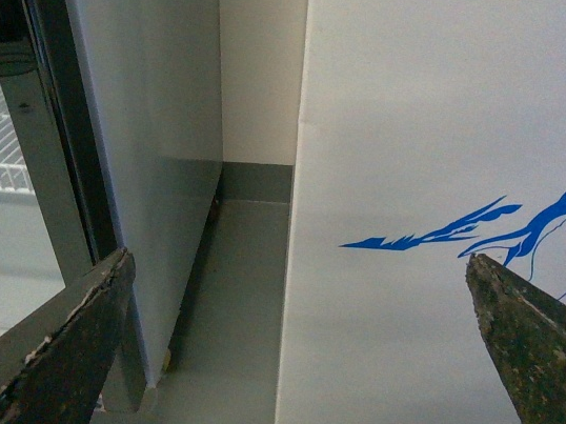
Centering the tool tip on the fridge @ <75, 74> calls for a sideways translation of 13.3 cm to the left.
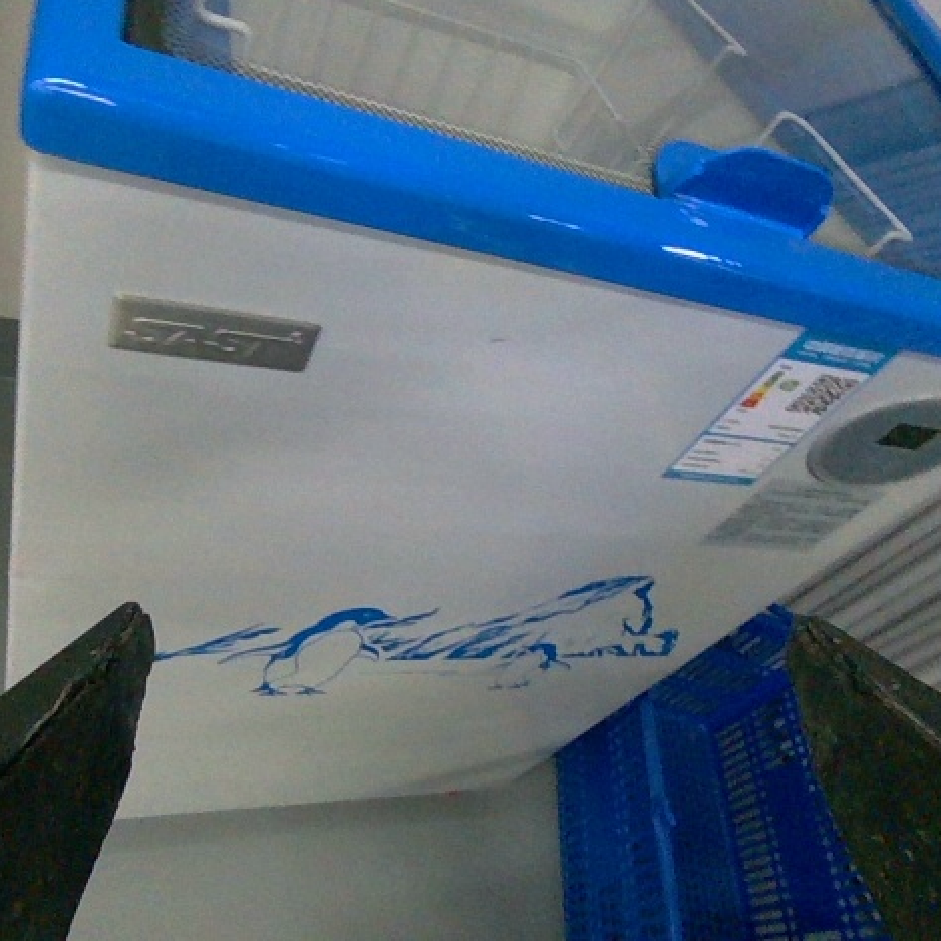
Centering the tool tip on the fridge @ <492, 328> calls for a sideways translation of 2.7 cm to the right.
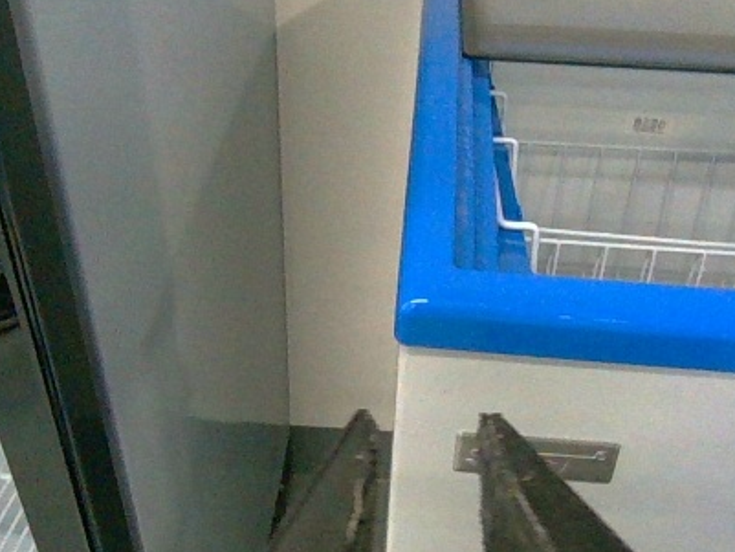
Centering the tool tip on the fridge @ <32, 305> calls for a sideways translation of 14.9 cm to the left.
